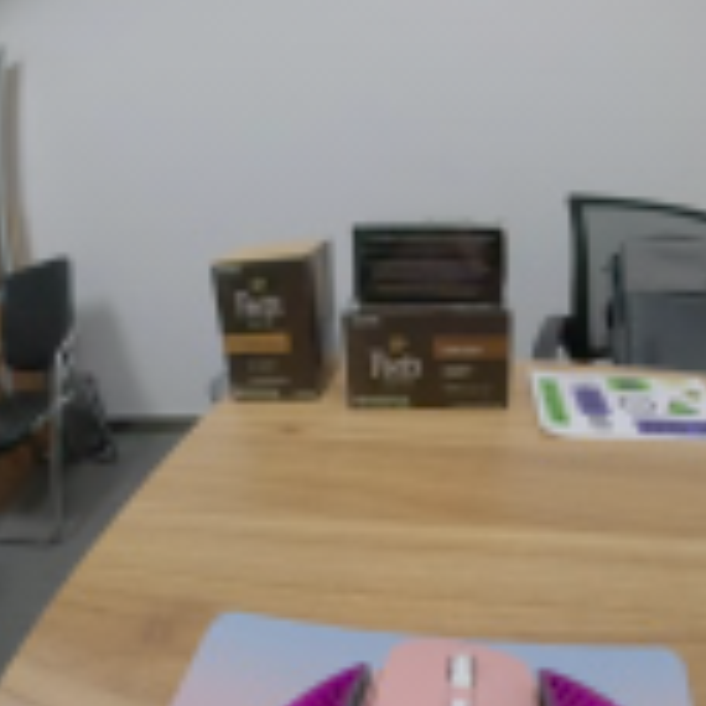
distance from camera to the office chairs seen at (659, 281): 104 cm.
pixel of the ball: Ball not visible.
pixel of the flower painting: Not in view.
table (x, y): (678, 548)
